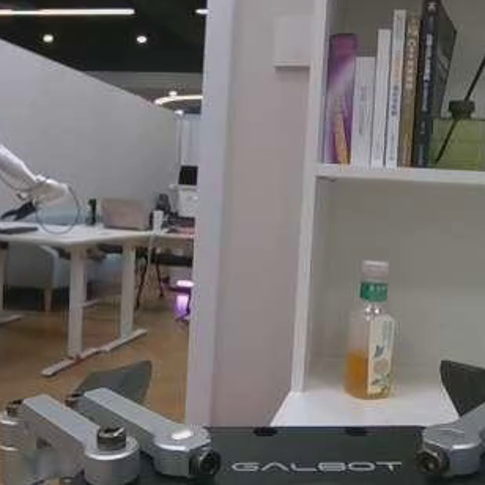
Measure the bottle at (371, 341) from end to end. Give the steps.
True size: about 20.1 cm
Opposite edges: (367, 398), (377, 261)
Size in pixels = sqrt((377 - 367)^2 + (398 - 261)^2) = 137 px
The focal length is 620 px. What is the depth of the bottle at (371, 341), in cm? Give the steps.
Distance from the camera = focal length * true size / size in pixels = 620 * 20.1 / 137 = 91.0 cm
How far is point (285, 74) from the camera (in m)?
1.16
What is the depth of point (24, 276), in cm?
479.2
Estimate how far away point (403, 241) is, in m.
1.12
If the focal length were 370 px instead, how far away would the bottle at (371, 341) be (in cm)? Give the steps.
Distance from the camera = focal length * true size / size in pixels = 370 * 20.1 / 137 = 54.3 cm
